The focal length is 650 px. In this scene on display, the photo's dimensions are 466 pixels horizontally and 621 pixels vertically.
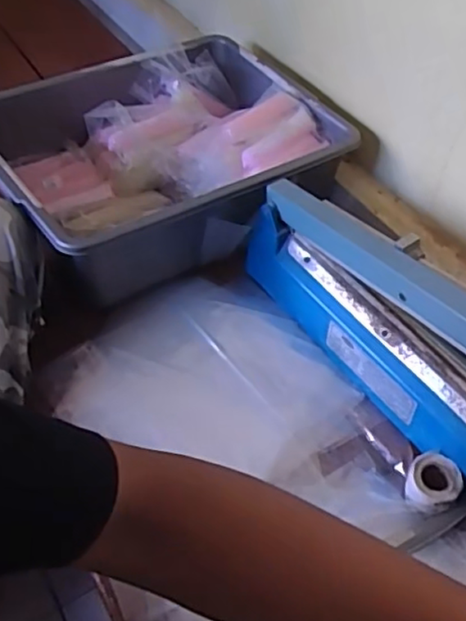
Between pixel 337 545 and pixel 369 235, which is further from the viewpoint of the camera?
pixel 369 235

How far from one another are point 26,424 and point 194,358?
1.082 ft

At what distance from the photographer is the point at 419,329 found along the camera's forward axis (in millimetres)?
595

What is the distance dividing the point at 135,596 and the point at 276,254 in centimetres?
36.1

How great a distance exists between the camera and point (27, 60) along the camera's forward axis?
119.4cm

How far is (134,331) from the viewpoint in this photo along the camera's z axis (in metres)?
0.690

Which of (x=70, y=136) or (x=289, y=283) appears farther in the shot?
(x=70, y=136)

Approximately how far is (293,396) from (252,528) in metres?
0.290

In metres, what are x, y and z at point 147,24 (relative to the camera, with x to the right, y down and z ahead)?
(-0.157, -0.531, 1.191)

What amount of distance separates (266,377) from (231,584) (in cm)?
31.5

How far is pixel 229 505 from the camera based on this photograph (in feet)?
1.219

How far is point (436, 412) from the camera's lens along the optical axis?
583mm

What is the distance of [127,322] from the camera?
69.8cm

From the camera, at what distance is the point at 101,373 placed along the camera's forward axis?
2.196 ft

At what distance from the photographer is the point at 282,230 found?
69.0cm

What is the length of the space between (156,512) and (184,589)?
4.7cm

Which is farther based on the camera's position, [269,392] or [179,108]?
[179,108]

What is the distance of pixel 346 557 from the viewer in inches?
14.16

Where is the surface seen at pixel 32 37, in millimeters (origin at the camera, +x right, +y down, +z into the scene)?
(-370, -505, 1203)

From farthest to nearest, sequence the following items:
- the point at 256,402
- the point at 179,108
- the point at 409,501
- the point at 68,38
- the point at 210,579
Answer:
the point at 68,38 > the point at 179,108 > the point at 256,402 > the point at 409,501 > the point at 210,579

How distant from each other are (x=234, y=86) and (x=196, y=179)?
0.164m

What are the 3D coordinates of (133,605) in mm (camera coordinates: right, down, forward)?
(-79, 235, 529)

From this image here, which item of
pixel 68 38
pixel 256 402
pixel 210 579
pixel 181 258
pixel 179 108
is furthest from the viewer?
pixel 68 38
